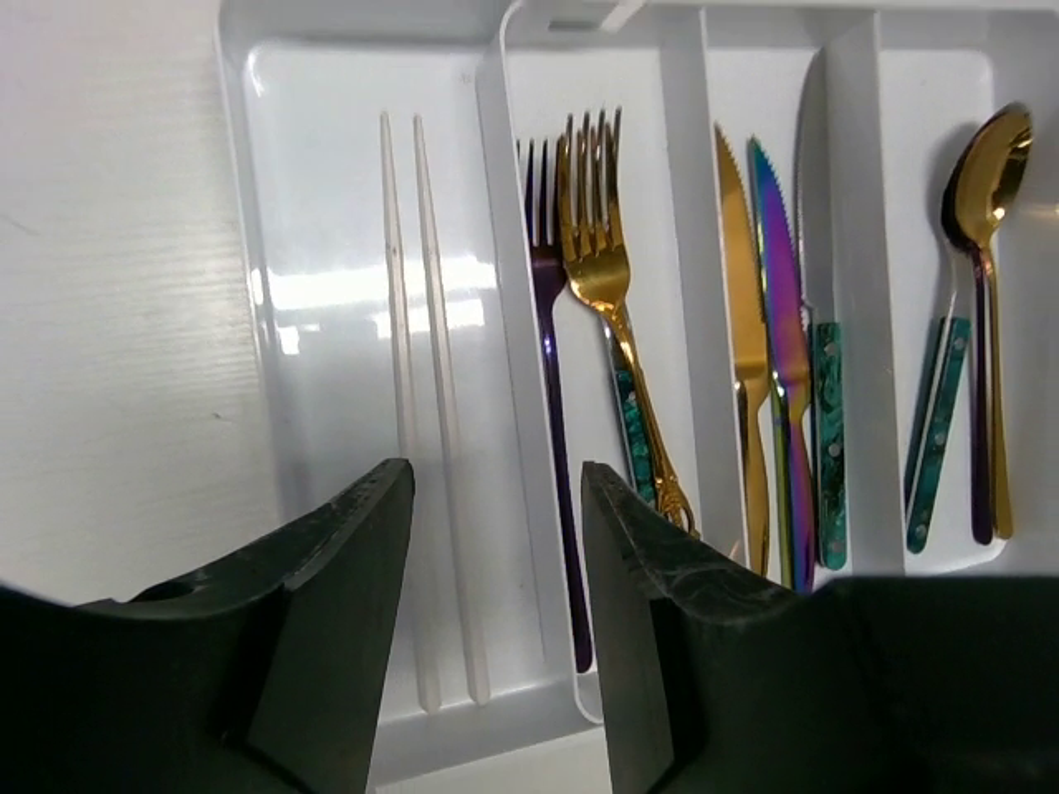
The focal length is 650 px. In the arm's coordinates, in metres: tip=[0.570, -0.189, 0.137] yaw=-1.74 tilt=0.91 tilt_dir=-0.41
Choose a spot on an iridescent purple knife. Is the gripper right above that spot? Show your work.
Iridescent purple knife: pixel (781, 277)
Where the gripper would land: (424, 442)
Offset right in the picture: about 0.156 m
Offset up in the picture: about 0.070 m
Picture right, in the arm's axes = (cos(yaw), sin(yaw)) = (cos(-1.74), sin(-1.74)) = (-0.168, -0.986)
Picture up, in the arm's axes = (-sin(yaw), cos(yaw)) = (0.986, -0.168)
Move = offset right * picture right + offset up * picture up = 0.156 * (-0.168, -0.986) + 0.070 * (0.986, -0.168) = (0.043, -0.166) m
Goal = tip + move = (0.570, -0.189) + (0.043, -0.166) = (0.613, -0.355) m
Length of the move = sqrt(0.043^2 + (-0.166)^2) = 0.171 m
Lined up (within 0.02 m)? 0.171 >= 0.02, so no
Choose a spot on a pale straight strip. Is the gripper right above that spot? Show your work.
Pale straight strip: pixel (465, 558)
Where the gripper would land: (424, 442)
Offset right in the picture: about 0.017 m
Offset up in the picture: about -0.047 m
Picture right, in the arm's axes = (cos(yaw), sin(yaw)) = (cos(-1.74), sin(-1.74)) = (-0.168, -0.986)
Picture up, in the arm's axes = (-sin(yaw), cos(yaw)) = (0.986, -0.168)
Move = offset right * picture right + offset up * picture up = 0.017 * (-0.168, -0.986) + (-0.047) * (0.986, -0.168) = (-0.049, -0.009) m
Goal = tip + move = (0.570, -0.189) + (-0.049, -0.009) = (0.521, -0.198) m
Length of the move = sqrt((-0.049)^2 + (-0.009)^2) = 0.050 m
Lined up (within 0.02 m)? 0.050 >= 0.02, so no
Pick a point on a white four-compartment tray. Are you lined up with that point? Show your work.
White four-compartment tray: pixel (493, 75)
Where the gripper would land: (424, 442)
Offset right in the picture: about 0.020 m
Offset up in the picture: about 0.130 m
Picture right, in the arm's axes = (cos(yaw), sin(yaw)) = (cos(-1.74), sin(-1.74)) = (-0.168, -0.986)
Picture up, in the arm's axes = (-sin(yaw), cos(yaw)) = (0.986, -0.168)
Move = offset right * picture right + offset up * picture up = 0.020 * (-0.168, -0.986) + 0.130 * (0.986, -0.168) = (0.125, -0.042) m
Goal = tip + move = (0.570, -0.189) + (0.125, -0.042) = (0.695, -0.231) m
Length of the move = sqrt(0.125^2 + (-0.042)^2) = 0.132 m
Lined up (within 0.02 m)? 0.132 >= 0.02, so no
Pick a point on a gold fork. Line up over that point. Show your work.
Gold fork: pixel (593, 240)
Where the gripper would land: (424, 442)
Offset right in the picture: about 0.064 m
Offset up in the picture: about 0.079 m
Picture right, in the arm's axes = (cos(yaw), sin(yaw)) = (cos(-1.74), sin(-1.74)) = (-0.168, -0.986)
Picture up, in the arm's axes = (-sin(yaw), cos(yaw)) = (0.986, -0.168)
Move = offset right * picture right + offset up * picture up = 0.064 * (-0.168, -0.986) + 0.079 * (0.986, -0.168) = (0.067, -0.076) m
Goal = tip + move = (0.570, -0.189) + (0.067, -0.076) = (0.637, -0.265) m
Length of the move = sqrt(0.067^2 + (-0.076)^2) = 0.101 m
Lined up already (within 0.02 m)? 0.101 >= 0.02, so no
